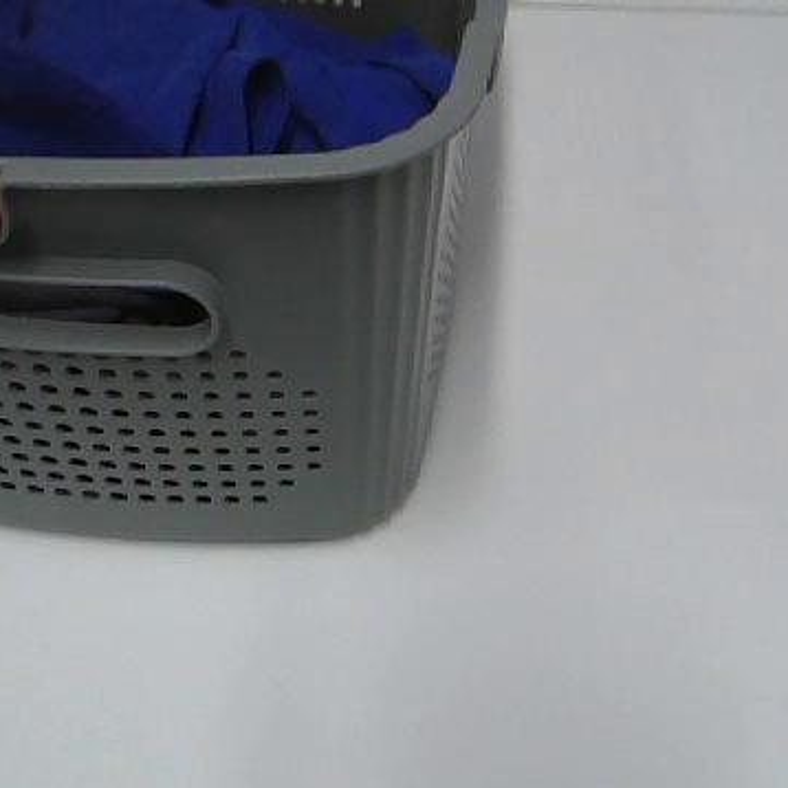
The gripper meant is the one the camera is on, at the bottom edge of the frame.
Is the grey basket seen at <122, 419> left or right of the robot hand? Left.
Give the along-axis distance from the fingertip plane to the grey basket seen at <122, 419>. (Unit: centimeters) 23.6 cm.
